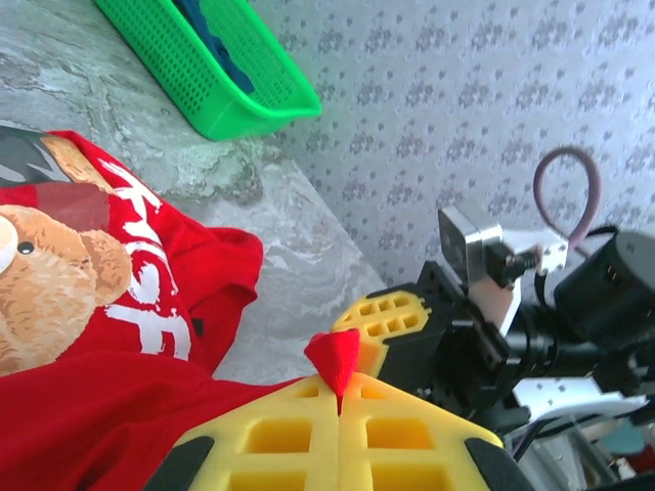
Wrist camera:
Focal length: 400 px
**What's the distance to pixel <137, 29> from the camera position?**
48.9 cm.

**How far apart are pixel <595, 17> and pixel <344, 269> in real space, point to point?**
50.6 cm.

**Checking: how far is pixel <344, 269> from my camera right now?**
61.9 cm.

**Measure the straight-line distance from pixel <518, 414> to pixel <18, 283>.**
41.7 cm.

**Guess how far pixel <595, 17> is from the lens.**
56.0 cm.

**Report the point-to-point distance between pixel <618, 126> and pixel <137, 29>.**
67.2 cm.

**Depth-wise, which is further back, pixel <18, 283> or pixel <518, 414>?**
Pixel <518, 414>.

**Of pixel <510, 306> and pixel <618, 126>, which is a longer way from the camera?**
Pixel <618, 126>.

